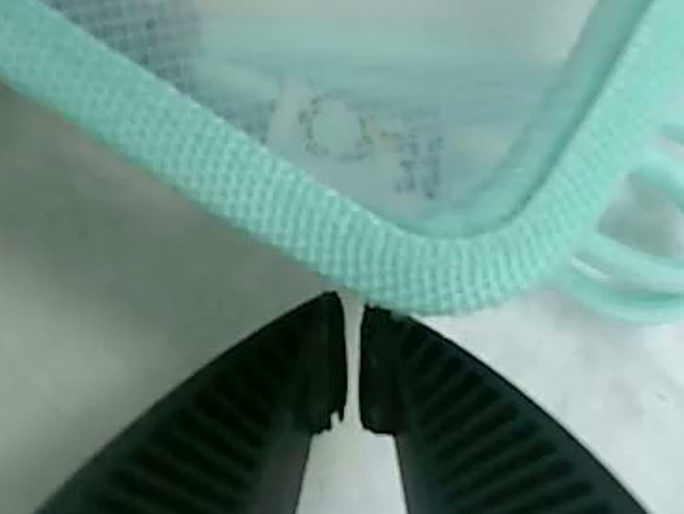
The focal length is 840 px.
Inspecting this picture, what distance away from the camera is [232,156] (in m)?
0.11

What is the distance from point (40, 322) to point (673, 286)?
0.12m

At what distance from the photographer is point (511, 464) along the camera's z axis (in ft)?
0.33

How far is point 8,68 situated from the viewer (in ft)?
0.37

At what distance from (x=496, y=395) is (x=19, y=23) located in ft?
0.26

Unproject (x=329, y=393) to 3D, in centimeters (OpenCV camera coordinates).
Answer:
(-0.2, 2.1, 13.0)

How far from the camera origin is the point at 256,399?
0.12m

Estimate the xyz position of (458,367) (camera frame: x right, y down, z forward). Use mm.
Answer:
(16, 16, 118)

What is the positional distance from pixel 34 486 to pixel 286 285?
58mm

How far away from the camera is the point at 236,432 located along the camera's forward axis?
10.9 centimetres

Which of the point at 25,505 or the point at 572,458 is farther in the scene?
the point at 25,505

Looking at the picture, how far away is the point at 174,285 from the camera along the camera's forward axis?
163mm

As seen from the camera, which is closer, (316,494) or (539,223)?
(539,223)

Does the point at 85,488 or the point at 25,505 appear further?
the point at 25,505

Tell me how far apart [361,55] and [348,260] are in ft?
0.22

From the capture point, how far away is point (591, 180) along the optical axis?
116 millimetres

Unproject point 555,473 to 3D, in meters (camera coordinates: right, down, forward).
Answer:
(0.025, 0.025, 0.097)

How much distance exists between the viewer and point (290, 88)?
0.16 m

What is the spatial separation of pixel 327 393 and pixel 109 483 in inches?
1.50

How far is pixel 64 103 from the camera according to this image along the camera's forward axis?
0.11 m

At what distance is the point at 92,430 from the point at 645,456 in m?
0.11
